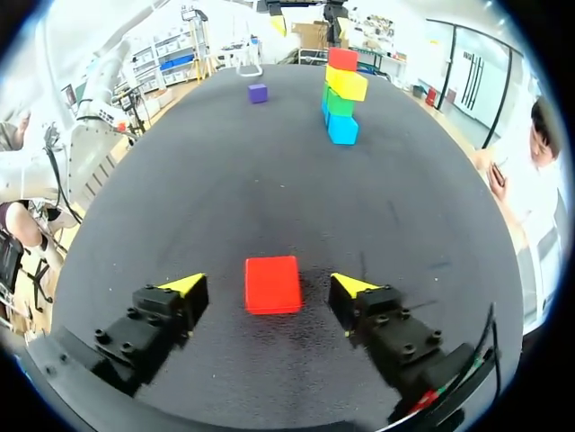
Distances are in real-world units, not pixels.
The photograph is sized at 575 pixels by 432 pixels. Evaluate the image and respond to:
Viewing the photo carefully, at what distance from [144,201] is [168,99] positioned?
11.267ft

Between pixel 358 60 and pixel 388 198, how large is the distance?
15.259 feet

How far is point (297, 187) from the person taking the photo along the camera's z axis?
0.589 feet

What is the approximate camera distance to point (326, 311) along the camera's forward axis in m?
0.111

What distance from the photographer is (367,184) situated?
0.181m

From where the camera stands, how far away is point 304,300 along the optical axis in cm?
11.7

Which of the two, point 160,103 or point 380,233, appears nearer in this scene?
point 380,233

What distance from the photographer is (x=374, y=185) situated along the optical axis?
180 mm

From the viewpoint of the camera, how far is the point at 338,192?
176 millimetres

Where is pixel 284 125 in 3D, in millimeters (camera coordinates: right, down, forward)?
(13, -121, 256)

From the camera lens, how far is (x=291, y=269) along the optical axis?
0.100m

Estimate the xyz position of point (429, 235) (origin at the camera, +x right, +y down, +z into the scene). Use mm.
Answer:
(151, 26, 140)

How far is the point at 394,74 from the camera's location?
10.186 feet

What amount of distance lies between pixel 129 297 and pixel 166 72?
512.0cm

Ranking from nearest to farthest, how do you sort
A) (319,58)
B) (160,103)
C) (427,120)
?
(427,120), (160,103), (319,58)

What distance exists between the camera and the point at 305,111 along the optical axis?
11.34 inches

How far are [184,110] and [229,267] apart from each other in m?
0.356

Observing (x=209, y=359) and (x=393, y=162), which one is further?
(x=393, y=162)

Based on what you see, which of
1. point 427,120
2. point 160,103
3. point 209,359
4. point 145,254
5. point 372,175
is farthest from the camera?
point 160,103

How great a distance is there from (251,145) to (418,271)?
0.743 ft

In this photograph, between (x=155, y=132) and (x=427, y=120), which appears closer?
(x=155, y=132)

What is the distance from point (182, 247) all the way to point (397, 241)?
184mm

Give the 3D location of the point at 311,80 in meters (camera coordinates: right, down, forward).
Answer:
(0.098, -0.347, 0.422)
